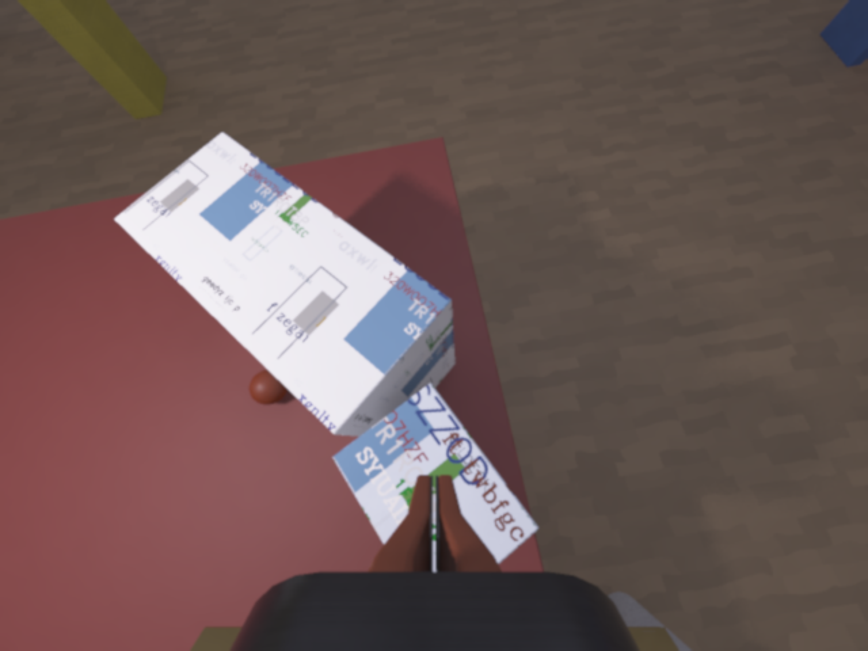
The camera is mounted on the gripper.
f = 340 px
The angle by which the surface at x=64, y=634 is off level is 0 deg.
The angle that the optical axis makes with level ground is 70 deg.
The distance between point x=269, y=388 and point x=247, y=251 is 18 centimetres.
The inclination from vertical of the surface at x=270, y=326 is 90 deg.
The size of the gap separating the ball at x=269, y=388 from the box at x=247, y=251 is 3 centimetres.
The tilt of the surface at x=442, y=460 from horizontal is 0 deg.
